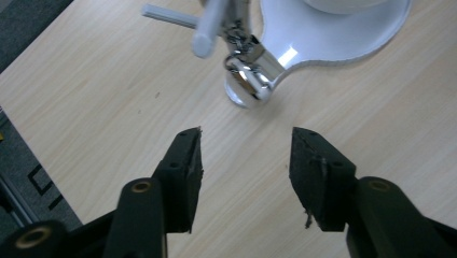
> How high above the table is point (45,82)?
0.0 centimeters
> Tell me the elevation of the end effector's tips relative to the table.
17.3 centimeters
